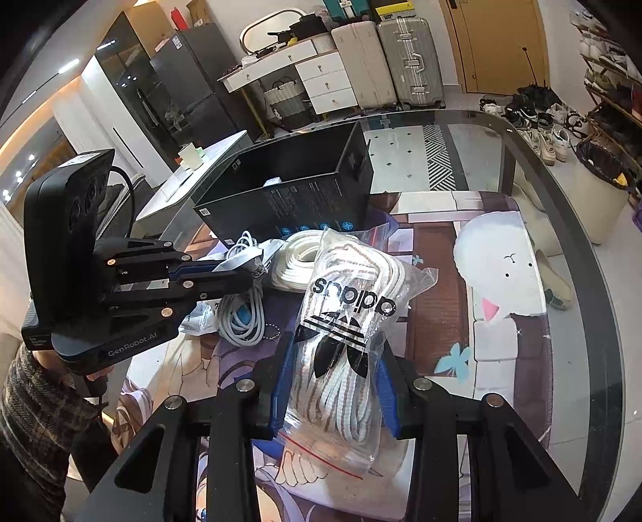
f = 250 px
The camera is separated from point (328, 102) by 152.7cm.
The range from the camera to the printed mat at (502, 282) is 15.7cm.
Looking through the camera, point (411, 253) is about 20.0cm away.
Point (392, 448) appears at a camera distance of 12.1cm.
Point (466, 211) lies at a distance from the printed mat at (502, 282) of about 8.4cm.
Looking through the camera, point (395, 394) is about 7.5cm away.
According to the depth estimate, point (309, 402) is 10.5cm from the camera.
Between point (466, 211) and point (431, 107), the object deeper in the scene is point (431, 107).
